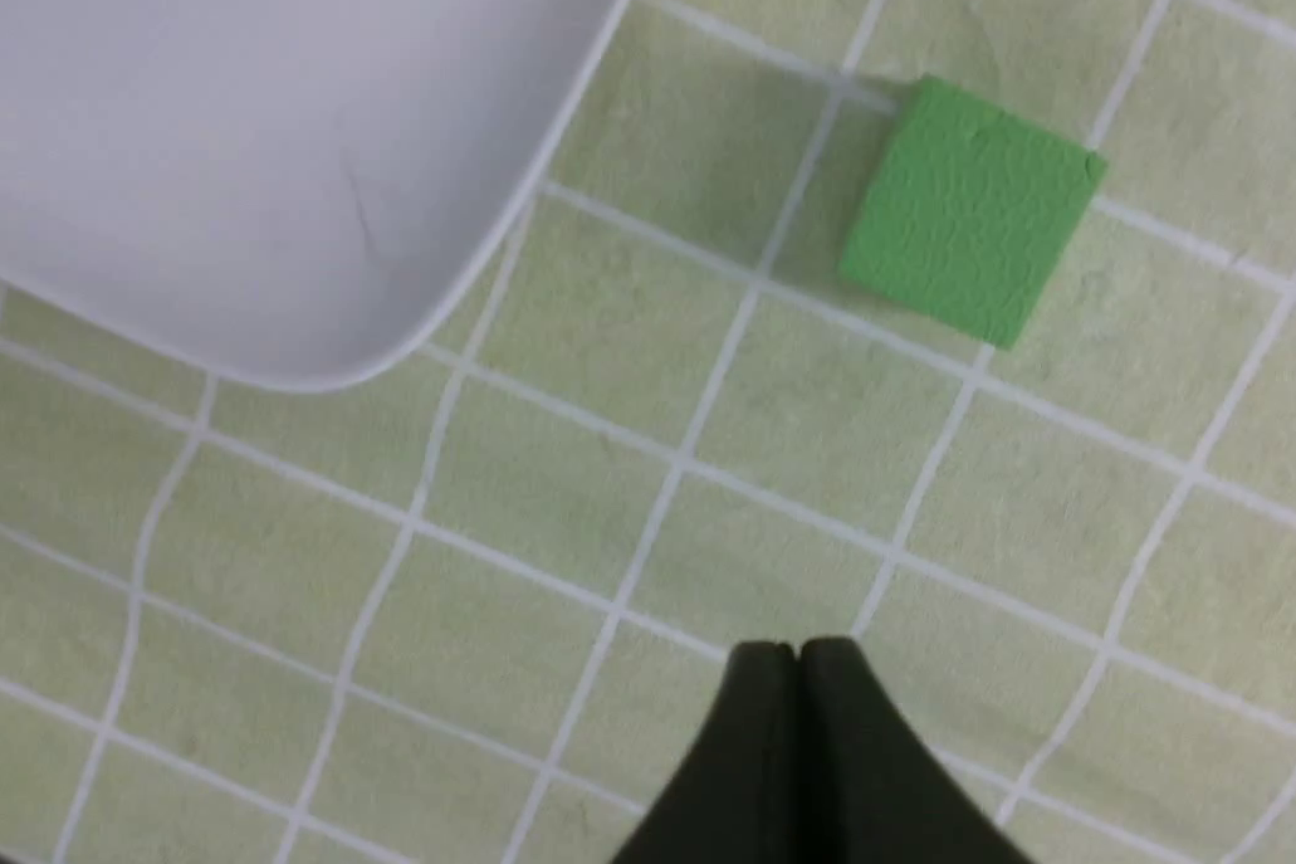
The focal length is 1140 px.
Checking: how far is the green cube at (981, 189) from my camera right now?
0.185 m

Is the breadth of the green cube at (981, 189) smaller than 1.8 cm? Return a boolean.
false

